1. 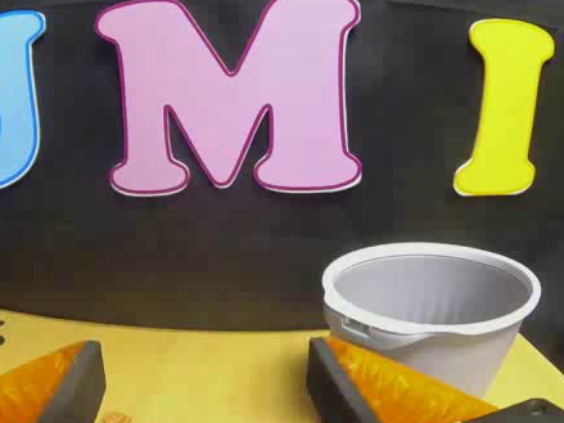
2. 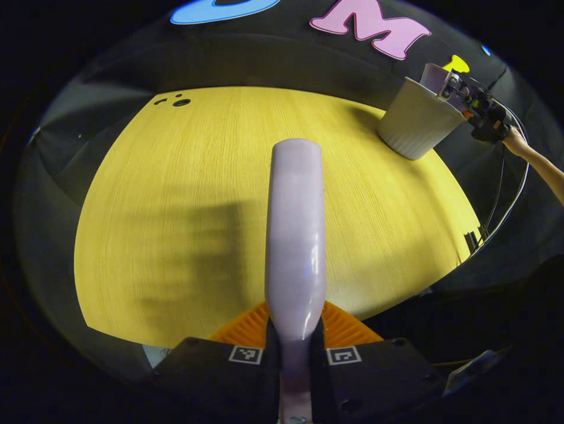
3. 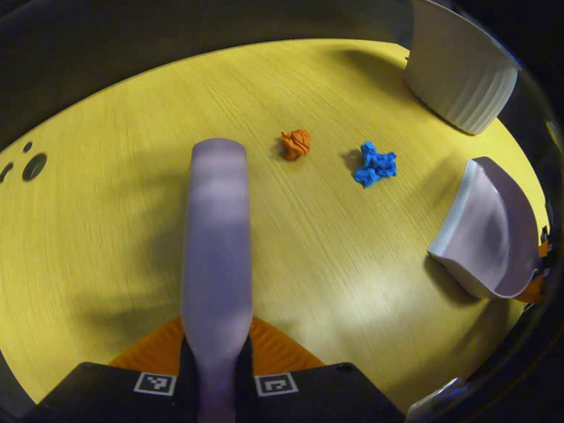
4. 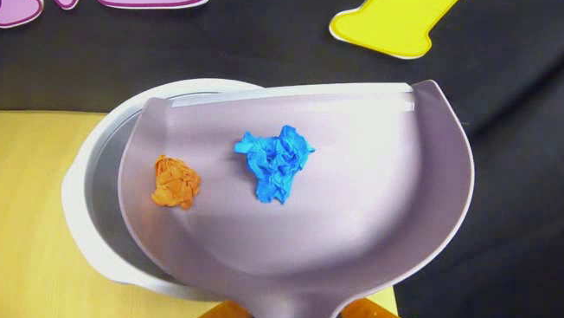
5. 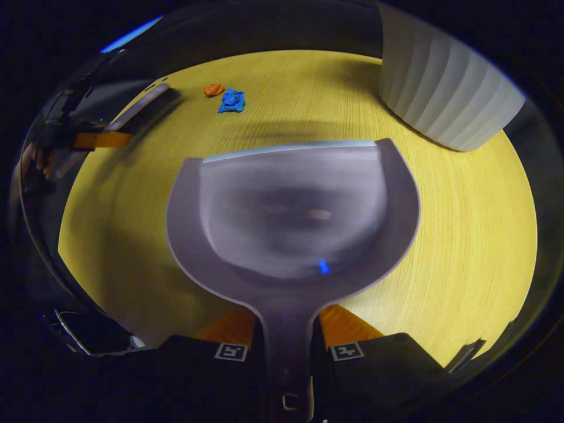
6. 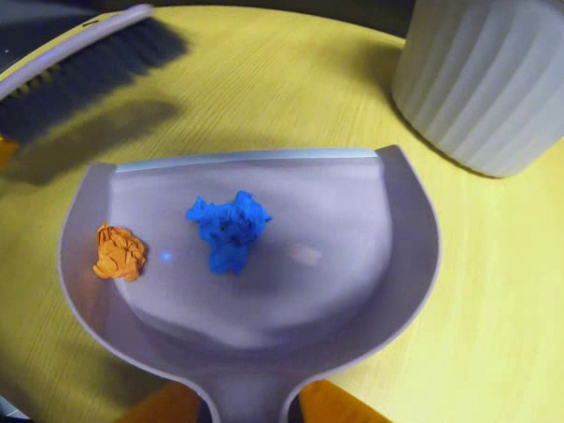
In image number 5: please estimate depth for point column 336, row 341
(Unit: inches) Roughly 2.9 inches.
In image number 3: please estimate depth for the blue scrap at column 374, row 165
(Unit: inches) Roughly 8.6 inches.
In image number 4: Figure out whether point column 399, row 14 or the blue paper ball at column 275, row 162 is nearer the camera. The blue paper ball at column 275, row 162.
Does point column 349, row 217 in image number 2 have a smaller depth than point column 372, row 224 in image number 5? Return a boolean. False
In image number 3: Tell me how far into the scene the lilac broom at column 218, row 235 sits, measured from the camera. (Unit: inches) Roughly 4.4 inches.
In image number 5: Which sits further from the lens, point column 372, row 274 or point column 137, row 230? Point column 137, row 230.
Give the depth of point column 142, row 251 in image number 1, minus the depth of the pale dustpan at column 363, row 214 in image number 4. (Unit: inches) 18.7 inches.
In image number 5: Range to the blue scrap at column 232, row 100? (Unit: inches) Roughly 8.1 inches.
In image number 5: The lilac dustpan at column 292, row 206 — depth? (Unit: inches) Roughly 6.2 inches.
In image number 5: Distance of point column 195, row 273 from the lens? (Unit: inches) Roughly 4.7 inches.
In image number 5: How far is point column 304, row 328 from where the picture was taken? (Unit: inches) Roughly 3.6 inches.
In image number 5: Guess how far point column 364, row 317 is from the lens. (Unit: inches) Roughly 4.9 inches.
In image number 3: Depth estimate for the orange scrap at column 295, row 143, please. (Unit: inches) Roughly 8.4 inches.
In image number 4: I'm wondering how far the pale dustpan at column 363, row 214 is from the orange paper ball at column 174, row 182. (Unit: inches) Roughly 4.6 inches.
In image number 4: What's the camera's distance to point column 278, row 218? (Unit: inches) Roughly 6.1 inches.
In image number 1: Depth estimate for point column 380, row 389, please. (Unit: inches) Roughly 4.6 inches.
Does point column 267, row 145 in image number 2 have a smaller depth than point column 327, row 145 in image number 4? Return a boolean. False
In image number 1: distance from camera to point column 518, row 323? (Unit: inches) Roughly 11.7 inches.
